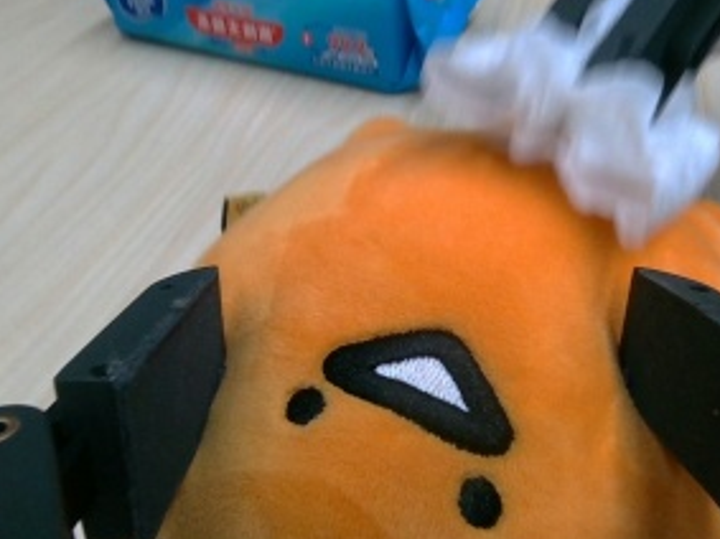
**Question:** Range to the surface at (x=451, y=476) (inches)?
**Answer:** Somewhere near 3.2 inches.

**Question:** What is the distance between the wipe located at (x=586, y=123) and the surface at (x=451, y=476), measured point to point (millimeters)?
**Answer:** I'd say 71 millimeters.

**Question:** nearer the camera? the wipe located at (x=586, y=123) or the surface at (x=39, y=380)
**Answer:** It's the wipe located at (x=586, y=123).

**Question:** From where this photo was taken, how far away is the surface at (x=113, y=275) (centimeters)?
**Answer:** Roughly 22.0 centimeters from the viewpoint.

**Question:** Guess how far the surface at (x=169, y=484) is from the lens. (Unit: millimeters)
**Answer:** The depth is 76 millimeters.

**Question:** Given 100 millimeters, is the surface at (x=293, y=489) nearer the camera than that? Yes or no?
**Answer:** yes

